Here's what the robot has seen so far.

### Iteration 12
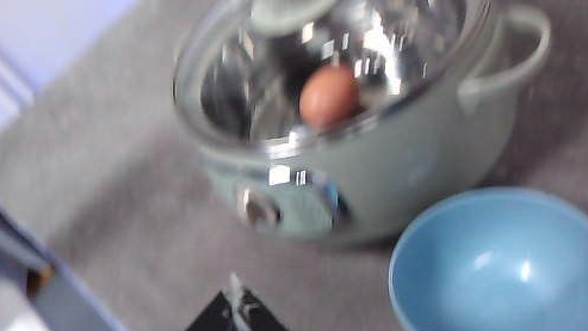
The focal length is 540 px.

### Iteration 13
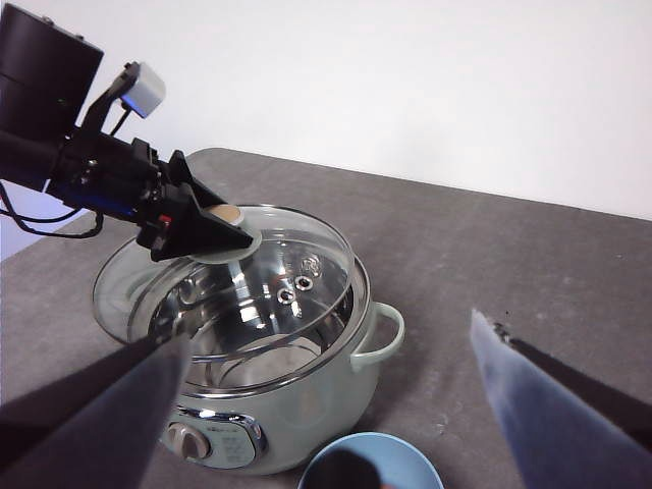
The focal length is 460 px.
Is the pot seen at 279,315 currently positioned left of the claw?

Yes.

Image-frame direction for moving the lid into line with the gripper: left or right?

right

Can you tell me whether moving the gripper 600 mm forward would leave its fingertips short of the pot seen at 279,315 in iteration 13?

No.

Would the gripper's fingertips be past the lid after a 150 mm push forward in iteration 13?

No.

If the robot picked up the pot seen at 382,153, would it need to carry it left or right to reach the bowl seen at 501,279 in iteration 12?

right

